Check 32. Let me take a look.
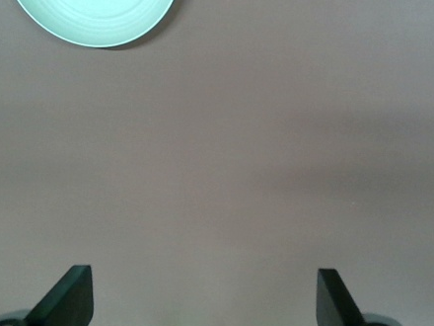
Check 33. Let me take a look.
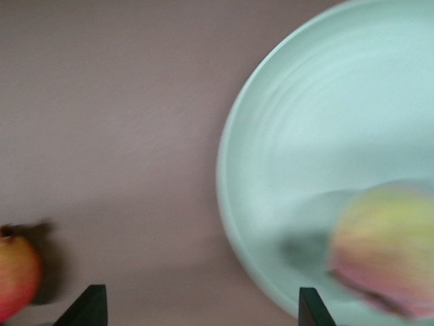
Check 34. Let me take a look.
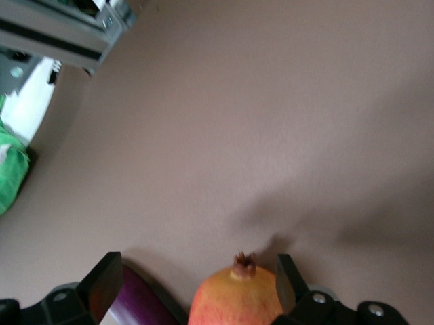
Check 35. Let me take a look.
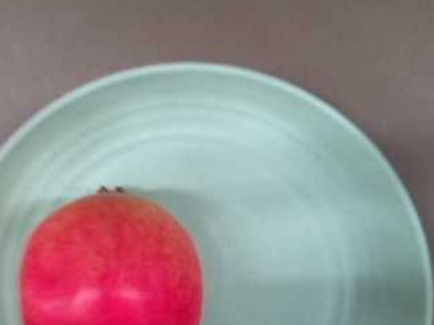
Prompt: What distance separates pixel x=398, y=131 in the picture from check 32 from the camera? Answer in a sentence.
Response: Pixel x=398, y=131 in the picture from check 32 is at a depth of 555 millimeters.

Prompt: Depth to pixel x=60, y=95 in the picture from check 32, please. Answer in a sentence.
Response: Pixel x=60, y=95 in the picture from check 32 is at a depth of 551 millimeters.

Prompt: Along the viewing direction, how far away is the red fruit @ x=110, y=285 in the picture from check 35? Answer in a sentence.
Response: The red fruit @ x=110, y=285 in the picture from check 35 appears at a camera distance of 194 millimeters.

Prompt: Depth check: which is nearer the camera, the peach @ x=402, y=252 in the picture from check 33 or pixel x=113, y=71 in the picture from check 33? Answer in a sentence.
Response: When the peach @ x=402, y=252 in the picture from check 33 and pixel x=113, y=71 in the picture from check 33 are compared by distance to the camera, the closer is the peach @ x=402, y=252 in the picture from check 33.

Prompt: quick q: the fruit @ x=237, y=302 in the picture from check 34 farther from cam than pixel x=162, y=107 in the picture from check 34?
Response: No

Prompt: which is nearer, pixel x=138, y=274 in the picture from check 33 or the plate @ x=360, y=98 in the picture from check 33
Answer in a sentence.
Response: Between pixel x=138, y=274 in the picture from check 33 and the plate @ x=360, y=98 in the picture from check 33, the one more in the foreground is the plate @ x=360, y=98 in the picture from check 33.

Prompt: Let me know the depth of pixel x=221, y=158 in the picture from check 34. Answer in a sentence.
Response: The camera's distance to pixel x=221, y=158 in the picture from check 34 comes out to 227 millimeters.

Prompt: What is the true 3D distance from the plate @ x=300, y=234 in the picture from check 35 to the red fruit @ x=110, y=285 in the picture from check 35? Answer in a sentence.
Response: The estimated distance from the red fruit @ x=110, y=285 in the picture from check 35 to the plate @ x=300, y=234 in the picture from check 35 is 113 millimeters.

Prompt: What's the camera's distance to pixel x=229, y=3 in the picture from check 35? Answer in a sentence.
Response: The camera sees pixel x=229, y=3 in the picture from check 35 at a depth of 265 millimeters.

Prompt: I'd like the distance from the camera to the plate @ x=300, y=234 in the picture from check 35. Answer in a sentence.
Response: From where the picture was taken, the plate @ x=300, y=234 in the picture from check 35 is about 270 millimeters away.

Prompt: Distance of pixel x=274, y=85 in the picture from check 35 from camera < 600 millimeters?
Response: Yes

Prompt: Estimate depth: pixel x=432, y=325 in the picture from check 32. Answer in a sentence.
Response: The camera sees pixel x=432, y=325 in the picture from check 32 at a depth of 659 millimeters.

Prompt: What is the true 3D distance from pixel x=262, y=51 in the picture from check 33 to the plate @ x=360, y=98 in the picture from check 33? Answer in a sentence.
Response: Pixel x=262, y=51 in the picture from check 33 and the plate @ x=360, y=98 in the picture from check 33 are 79 millimeters apart.

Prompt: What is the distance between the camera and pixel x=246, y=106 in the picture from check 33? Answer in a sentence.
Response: The distance from the camera to pixel x=246, y=106 in the picture from check 33 is 232 millimeters.

